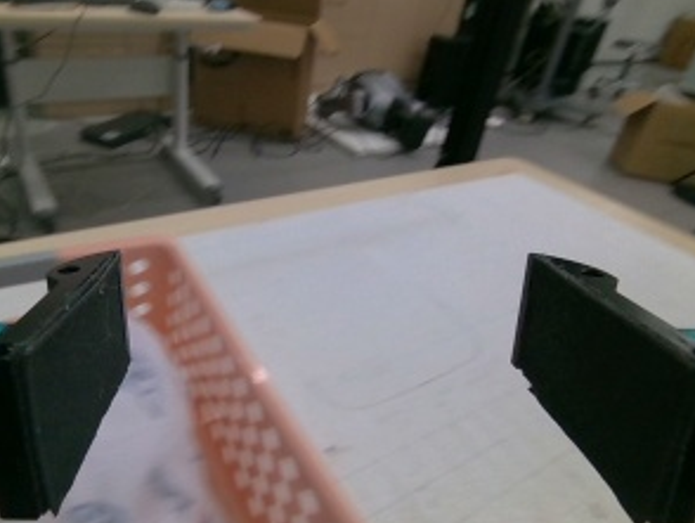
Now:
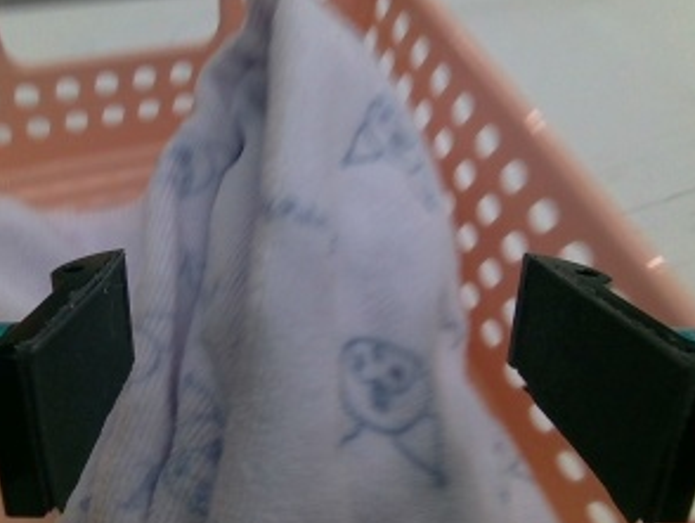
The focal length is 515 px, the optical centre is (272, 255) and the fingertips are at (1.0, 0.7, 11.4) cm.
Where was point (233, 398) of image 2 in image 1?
out of view
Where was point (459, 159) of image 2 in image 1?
[220, 398]
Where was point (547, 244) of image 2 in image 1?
[272, 455]
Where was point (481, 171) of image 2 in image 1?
[234, 406]
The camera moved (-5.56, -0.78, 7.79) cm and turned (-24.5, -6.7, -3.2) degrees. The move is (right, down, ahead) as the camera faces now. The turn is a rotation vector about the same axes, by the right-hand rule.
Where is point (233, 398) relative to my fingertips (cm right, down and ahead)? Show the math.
Match in image 1: out of view, so can't triangulate
Estimated depth ~ 10.2 cm
Right of the camera = (x - centre x) * depth / focal length = (233 - 272) * 10.2 / 515 = -0.8 cm
Down from the camera = (y - centre y) * depth / focal length = (398 - 255) * 10.2 / 515 = 2.8 cm
From the fingertips = (right, down, depth) - fingertips = (-0.8, 2.8, 10.2) - (1.0, 0.7, 11.4) = (-1.8, 2.1, -1.2) cm
Between the fingers? maybe
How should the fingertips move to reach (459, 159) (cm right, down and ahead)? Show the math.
Match in image 1: (220, 398)
Lens distortion: small
Without the rotation = (220, 398) rotated by (24.5, 6.7, 3.2) degrees = (280, 172)
Disparity in x = 280 - 459 = -179 px
Pixels from centre = 280 - 272 = 8 px
Depth = (focal length * move right - pixels from centre * move ahead) / disparity = (515 * (-5.56) - 8 * 7.79) / (-179) = (-2863.4 - 62.32) / (-179) = -2925.72 / (-179) = 16.3 cm
Right of the camera = (x - centre x) * depth / focal length = (459 - 272) * 16.3 / 515 = 5.9 cm
Down from the camera = (y - centre y) * depth / focal length = (159 - 255) * 16.3 / 515 = -3.0 cm
From the fingertips = (right, down, depth) - fingertips = (5.9, -3.0, 16.3) - (1.0, 0.7, 11.4) = (4.9, -3.7, 4.9) cm
Between the fingers? no
